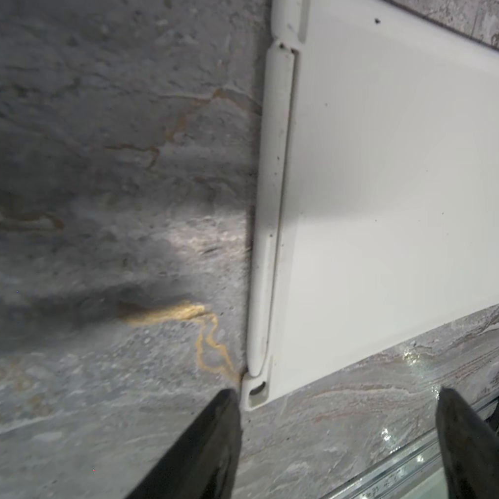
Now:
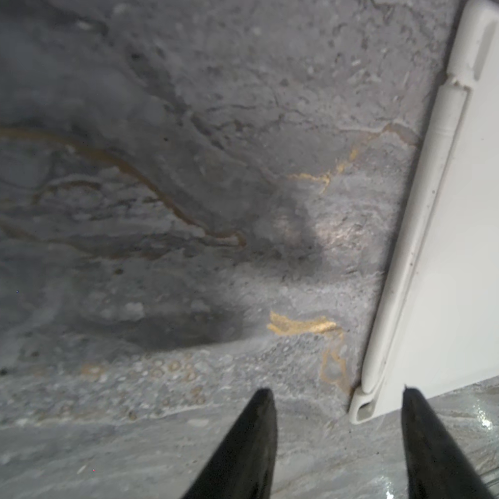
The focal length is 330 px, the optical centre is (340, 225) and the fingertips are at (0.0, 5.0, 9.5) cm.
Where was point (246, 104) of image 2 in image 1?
[25, 66]
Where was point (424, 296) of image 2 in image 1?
[299, 270]
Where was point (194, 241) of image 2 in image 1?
out of view
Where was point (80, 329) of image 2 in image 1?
out of view
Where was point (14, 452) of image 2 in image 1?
out of view
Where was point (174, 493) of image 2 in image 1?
out of view
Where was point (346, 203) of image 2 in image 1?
[186, 176]
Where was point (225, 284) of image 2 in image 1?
[47, 274]
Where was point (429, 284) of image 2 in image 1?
[301, 258]
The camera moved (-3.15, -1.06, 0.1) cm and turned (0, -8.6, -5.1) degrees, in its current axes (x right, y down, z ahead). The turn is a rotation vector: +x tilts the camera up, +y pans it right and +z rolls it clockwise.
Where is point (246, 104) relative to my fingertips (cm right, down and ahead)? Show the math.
Match in image 1: (25, 66)
Lens distortion: small
Without the rotation = (25, 66) rotated by (0, 8.6, 5.1) degrees = (121, 62)
Disparity in x = 121 − 246 = -125 px
Pixels from centre = 121 − 340 = -219 px
Depth = (focal length × move right − pixels from centre × move ahead) ÷ disparity = (330 × (-3.15) − (-219) × 0.1) ÷ (-125) = (-1039.5 − (-21.9)) ÷ (-125) = -1017.6 ÷ (-125) = 8.1 cm
Right of the camera ≈ -2.3 cm
Down from the camera ≈ -2.8 cm
Offset = (right, down, depth) − fingertips = (-2.3, -2.8, 8.1) − (0.0, 5.0, 9.5) = (-2.3, -7.8, -1.4) cm
Is that point where the fingertips would close? no
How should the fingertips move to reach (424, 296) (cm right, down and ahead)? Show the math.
Match in image 1: (299, 270)
Lens distortion: small
Without the rotation = (299, 270) rotated by (0, 8.6, 5.1) degrees = (345, 268)
Disparity in x = 345 − 424 = -79 px
Pixels from centre = 345 − 340 = 5 px
Depth = (focal length × move right − pixels from centre × move ahead) ÷ disparity = (330 × (-3.15) − 5 × 0.1) ÷ (-79) = (-1039.5 − 0.5) ÷ (-79) = -1040 ÷ (-79) = 13.2 cm
Right of the camera = (x − centre x) × depth ÷ focal length = (424 − 340) × 13.2 ÷ 330 = 3.4 cm
Down from the camera = (y − centre y) × depth ÷ focal length = (296 − 225) × 13.2 ÷ 330 = 2.8 cm
Offset = (right, down, depth) − fingertips = (3.4, 2.8, 13.2) − (0.0, 5.0, 9.5) = (3.4, -2.2, 3.7) cm
Is that point where the fingertips would close? no
